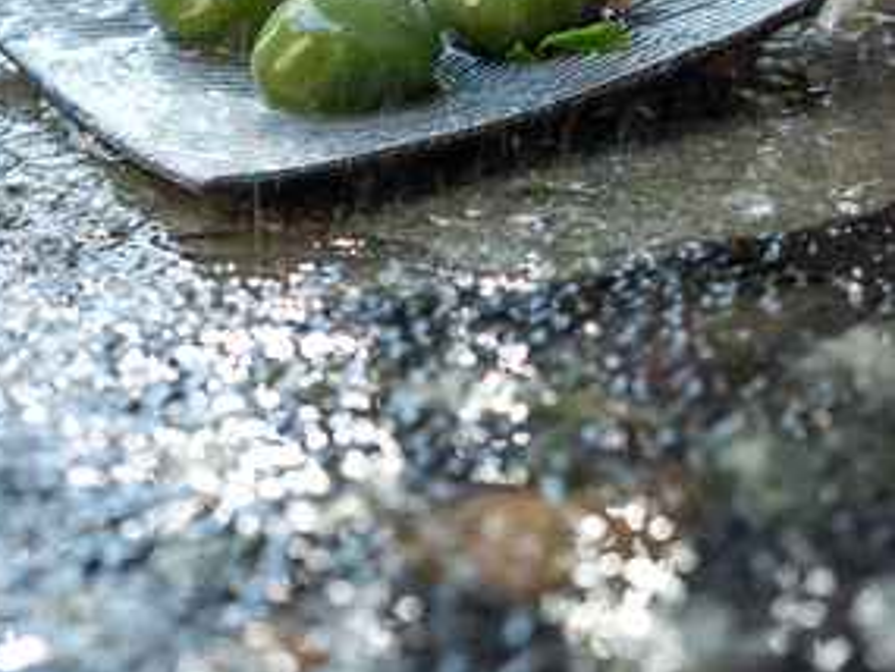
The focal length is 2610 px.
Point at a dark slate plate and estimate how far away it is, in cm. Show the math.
Location: (271, 146)
Edge pixels: (39, 83), (818, 7)
Size in the image = sqrt((818 - 39)^2 + (83 - 7)^2) = 783 px
True size ≈ 21.7 cm
Depth = focal length * true size / size in the image = 2610 * 21.7 / 783 = 72.3 cm
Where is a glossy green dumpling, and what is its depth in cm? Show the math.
Location: (347, 45)
Edge pixels: (252, 67), (434, 23)
Size in the image = sqrt((434 - 252)^2 + (67 - 23)^2) = 187 px
True size ≈ 5.1 cm
Depth = focal length * true size / size in the image = 2610 * 5.1 / 187 = 71.2 cm
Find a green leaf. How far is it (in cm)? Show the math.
Location: (573, 42)
Edge pixels: (507, 54), (626, 32)
Size in the image = sqrt((626 - 507)^2 + (54 - 32)^2) = 121 px
True size ≈ 3.3 cm
Depth = focal length * true size / size in the image = 2610 * 3.3 / 121 = 71.2 cm
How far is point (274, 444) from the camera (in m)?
0.619
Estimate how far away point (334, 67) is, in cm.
70.0
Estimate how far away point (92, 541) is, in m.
0.595
